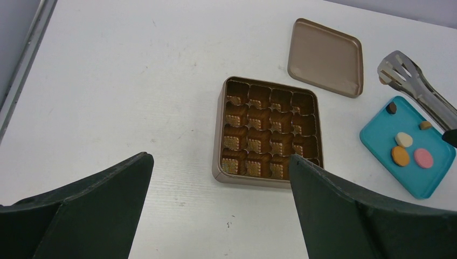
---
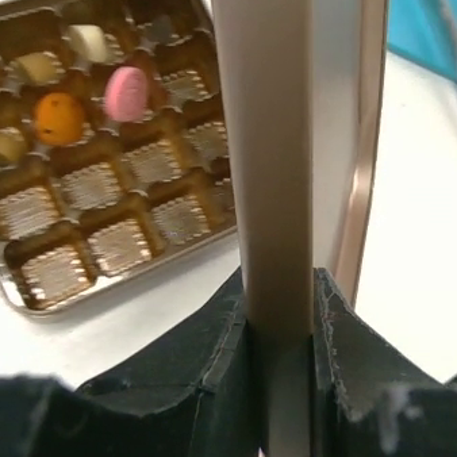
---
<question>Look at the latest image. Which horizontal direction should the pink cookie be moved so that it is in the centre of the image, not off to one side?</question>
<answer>right</answer>
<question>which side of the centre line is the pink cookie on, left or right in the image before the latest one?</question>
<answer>right</answer>
